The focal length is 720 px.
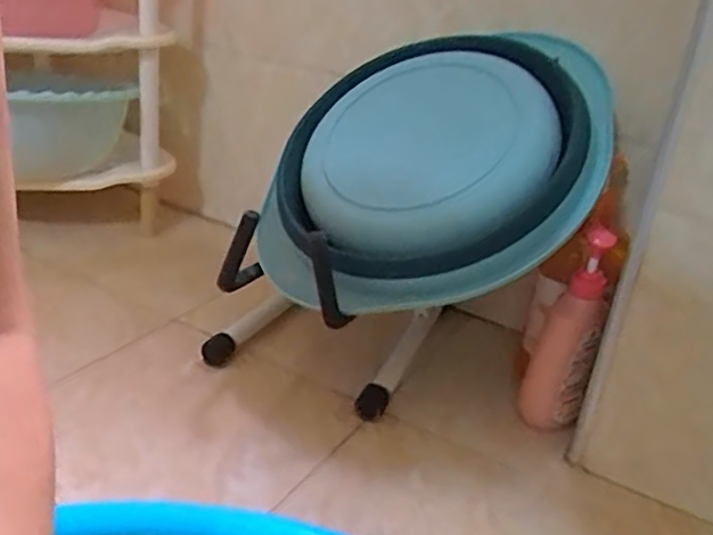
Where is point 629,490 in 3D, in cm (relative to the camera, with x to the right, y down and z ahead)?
(27.5, 22.4, 72.2)

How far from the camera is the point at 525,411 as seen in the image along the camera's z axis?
80.6 cm

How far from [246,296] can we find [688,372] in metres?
0.577

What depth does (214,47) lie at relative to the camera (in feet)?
3.671

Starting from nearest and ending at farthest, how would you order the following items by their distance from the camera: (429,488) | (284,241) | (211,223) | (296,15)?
(429,488) < (284,241) < (296,15) < (211,223)

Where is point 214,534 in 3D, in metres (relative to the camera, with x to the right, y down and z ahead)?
(-0.079, 0.148, 0.398)

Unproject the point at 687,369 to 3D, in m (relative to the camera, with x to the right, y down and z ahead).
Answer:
(0.309, 0.095, 0.670)

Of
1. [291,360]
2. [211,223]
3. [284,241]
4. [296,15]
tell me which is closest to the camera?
[284,241]

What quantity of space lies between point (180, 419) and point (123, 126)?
536 mm

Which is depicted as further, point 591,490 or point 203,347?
point 203,347

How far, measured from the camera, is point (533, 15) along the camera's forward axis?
32.44 inches

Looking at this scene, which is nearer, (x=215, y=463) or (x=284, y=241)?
(x=215, y=463)

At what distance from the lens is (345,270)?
0.709 m

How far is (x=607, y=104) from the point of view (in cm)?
77.1

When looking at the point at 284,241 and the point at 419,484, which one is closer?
the point at 419,484

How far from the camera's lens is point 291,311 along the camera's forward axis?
100.4cm

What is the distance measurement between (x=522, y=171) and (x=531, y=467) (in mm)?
302

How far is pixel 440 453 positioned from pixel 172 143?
730 millimetres

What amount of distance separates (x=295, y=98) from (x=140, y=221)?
12.47 inches

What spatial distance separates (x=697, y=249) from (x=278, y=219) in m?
0.423

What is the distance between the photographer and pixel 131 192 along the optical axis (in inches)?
44.94

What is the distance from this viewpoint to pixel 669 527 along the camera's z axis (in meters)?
0.684

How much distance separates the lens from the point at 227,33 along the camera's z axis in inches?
43.12
